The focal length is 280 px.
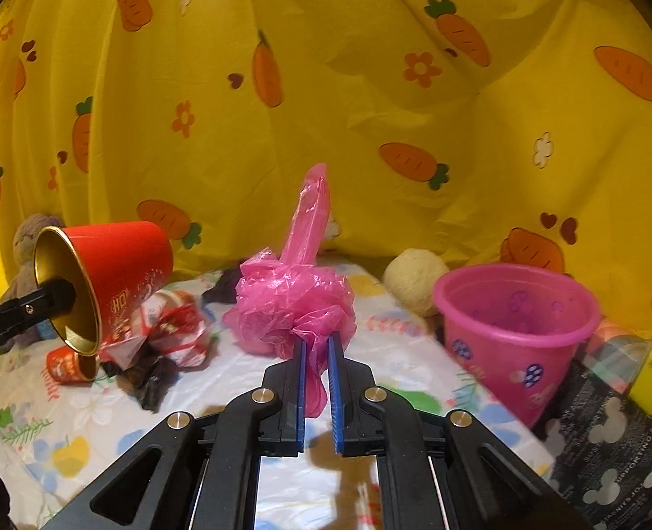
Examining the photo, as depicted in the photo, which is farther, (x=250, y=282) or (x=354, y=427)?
(x=250, y=282)

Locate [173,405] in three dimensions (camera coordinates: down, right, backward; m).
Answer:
(0.165, -0.179, -0.259)

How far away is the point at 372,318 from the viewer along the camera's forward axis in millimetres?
405

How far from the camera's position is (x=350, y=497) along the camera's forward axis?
162 mm

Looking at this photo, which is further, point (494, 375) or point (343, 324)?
point (494, 375)

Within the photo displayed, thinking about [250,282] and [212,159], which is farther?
[212,159]

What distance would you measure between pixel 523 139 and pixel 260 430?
0.614m

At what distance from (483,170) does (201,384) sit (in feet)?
2.238

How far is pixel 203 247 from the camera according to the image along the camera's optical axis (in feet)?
1.891

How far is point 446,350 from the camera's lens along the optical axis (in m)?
0.319

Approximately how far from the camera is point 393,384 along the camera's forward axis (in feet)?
0.927

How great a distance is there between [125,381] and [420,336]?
42.3 centimetres

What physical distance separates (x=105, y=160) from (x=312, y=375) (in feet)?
1.835

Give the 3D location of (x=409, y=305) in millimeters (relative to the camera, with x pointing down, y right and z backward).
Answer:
(77, 162, -516)

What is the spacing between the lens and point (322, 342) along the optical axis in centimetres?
11.5

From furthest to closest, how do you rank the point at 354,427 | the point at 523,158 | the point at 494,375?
the point at 523,158, the point at 494,375, the point at 354,427

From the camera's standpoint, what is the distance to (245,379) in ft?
1.006

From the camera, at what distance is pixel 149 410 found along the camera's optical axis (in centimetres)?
24.6

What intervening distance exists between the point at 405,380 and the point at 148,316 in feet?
1.059

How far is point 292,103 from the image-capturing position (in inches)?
17.57

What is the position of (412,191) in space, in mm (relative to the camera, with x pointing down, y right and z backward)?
(-171, 202, -606)

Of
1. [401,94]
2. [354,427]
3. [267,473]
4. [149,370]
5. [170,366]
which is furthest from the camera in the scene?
[401,94]

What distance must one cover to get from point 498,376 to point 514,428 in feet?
0.215
